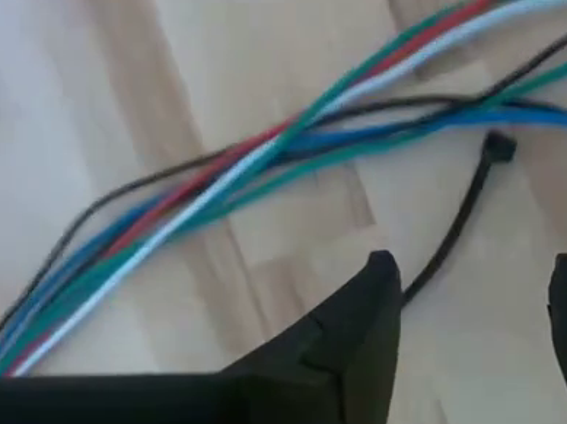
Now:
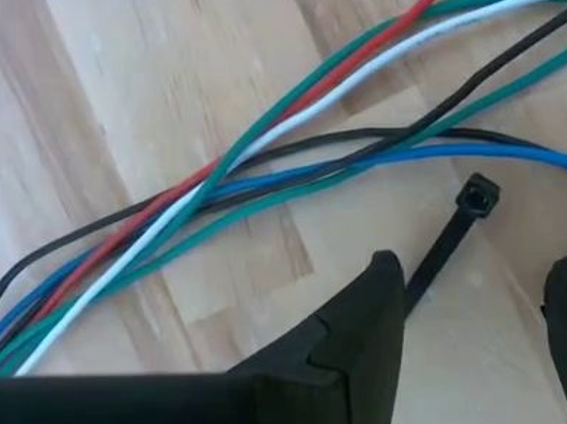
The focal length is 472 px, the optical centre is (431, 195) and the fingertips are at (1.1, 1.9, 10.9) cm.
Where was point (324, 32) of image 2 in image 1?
[401, 9]
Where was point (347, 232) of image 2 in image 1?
[410, 188]
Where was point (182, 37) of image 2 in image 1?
[269, 5]
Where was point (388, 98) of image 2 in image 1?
[456, 69]
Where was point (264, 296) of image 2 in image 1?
[325, 246]
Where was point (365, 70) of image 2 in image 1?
[436, 44]
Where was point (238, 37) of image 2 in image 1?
[323, 11]
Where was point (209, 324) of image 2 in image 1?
[272, 270]
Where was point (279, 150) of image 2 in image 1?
[352, 111]
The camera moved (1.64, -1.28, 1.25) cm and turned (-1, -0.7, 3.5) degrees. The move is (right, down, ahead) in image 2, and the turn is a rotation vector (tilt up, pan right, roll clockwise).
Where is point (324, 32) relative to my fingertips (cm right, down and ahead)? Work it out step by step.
In image 1: (401, 9)
Lens distortion: small
Corrected for the turn = (401, 9) rotated by (1, 0.7, -3.5) degrees = (395, 2)
Shift in x = 395 - 324 = 71 px
Pixels from centre = 395 - 431 = -36 px
Depth = (focal length * move right - pixels from centre * move ahead) / shift = (472 * 1.64 - (-36) * 1.25) / 71 = (774.08 - (-45)) / 71 = 819.08 / 71 = 11.5 cm
Right of the camera = (x - centre x) * depth / focal length = (324 - 431) * 11.5 / 472 = -2.6 cm
Down from the camera = (y - centre y) * depth / focal length = (32 - 195) * 11.5 / 472 = -4.0 cm
From the fingertips = (right, down, depth) - fingertips = (-2.6, -4.0, 11.5) - (1.1, 1.9, 10.9) = (-3.7, -5.9, 0.6) cm
Between the fingers? no
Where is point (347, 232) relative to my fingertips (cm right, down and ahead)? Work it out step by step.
In image 1: (410, 188)
Lens distortion: small
Corrected for the turn = (410, 188) rotated by (1, 0.7, -3.5) degrees = (415, 181)
Shift in x = 415 - 347 = 68 px
Pixels from centre = 415 - 431 = -16 px
Depth = (focal length * move right - pixels from centre * move ahead) / shift = (472 * 1.64 - (-16) * 1.25) / 68 = (774.08 - (-20)) / 68 = 794.08 / 68 = 11.7 cm
Right of the camera = (x - centre x) * depth / focal length = (347 - 431) * 11.7 / 472 = -2.1 cm
Down from the camera = (y - centre y) * depth / focal length = (232 - 195) * 11.7 / 472 = 0.9 cm
From the fingertips = (right, down, depth) - fingertips = (-2.1, 0.9, 11.7) - (1.1, 1.9, 10.9) = (-3.2, -1.0, 0.8) cm
Between the fingers? maybe
